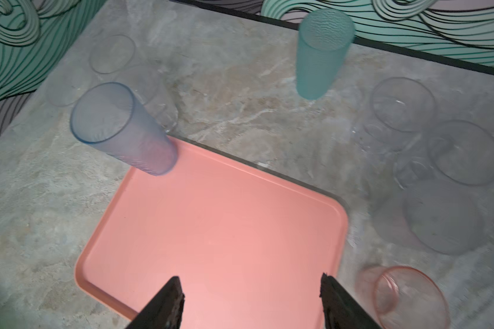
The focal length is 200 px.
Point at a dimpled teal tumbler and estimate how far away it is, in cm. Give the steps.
Location: (327, 30)
Endpoints: (297, 44), (342, 63)
Apparent size = sqrt((342 - 297)^2 + (63 - 44)^2) = 49 px
Physical size ≈ 7.8 cm
Depth = focal length * physical size / apparent size = 200 * 7.8 / 49 = 31.8 cm
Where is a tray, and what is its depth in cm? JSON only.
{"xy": [217, 223], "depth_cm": 33.0}
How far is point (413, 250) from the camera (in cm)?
29.9
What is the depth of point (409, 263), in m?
0.295
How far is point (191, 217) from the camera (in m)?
0.336
